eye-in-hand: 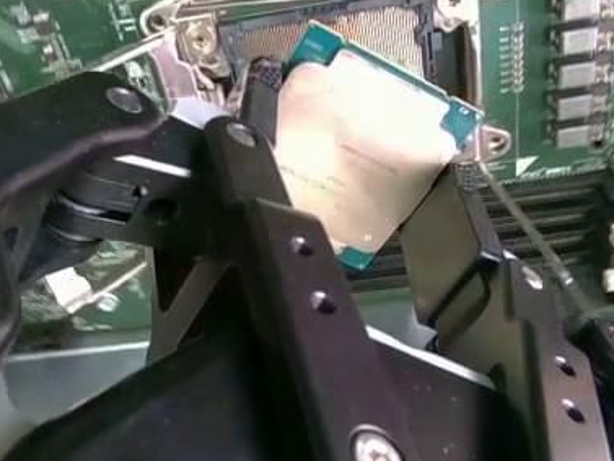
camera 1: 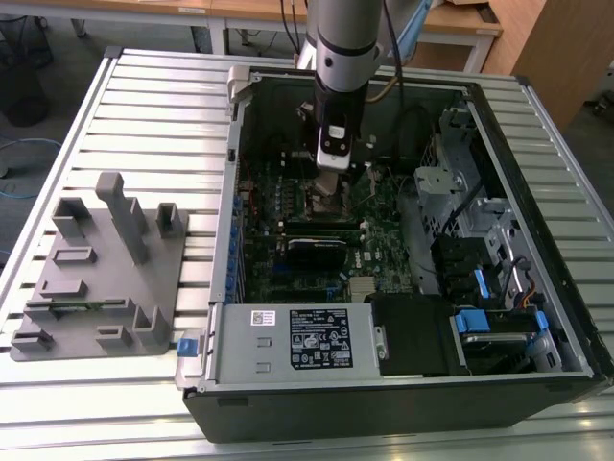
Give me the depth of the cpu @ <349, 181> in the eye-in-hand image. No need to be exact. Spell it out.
one hundred fifty-one millimetres
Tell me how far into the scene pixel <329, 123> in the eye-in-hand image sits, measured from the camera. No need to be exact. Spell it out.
one hundred forty-two millimetres
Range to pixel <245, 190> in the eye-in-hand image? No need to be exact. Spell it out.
ninety-five millimetres
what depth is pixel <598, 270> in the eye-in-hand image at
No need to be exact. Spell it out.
two hundred twenty-nine millimetres
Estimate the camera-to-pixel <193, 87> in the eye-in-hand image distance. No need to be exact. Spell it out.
one hundred eighty-one millimetres
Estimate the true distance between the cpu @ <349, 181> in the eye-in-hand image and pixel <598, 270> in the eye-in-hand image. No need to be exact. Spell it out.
one hundred twenty-four millimetres
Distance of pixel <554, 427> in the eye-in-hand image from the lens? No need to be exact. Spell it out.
eighty-one millimetres
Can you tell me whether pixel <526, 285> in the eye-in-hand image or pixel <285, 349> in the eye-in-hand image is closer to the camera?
pixel <285, 349> in the eye-in-hand image
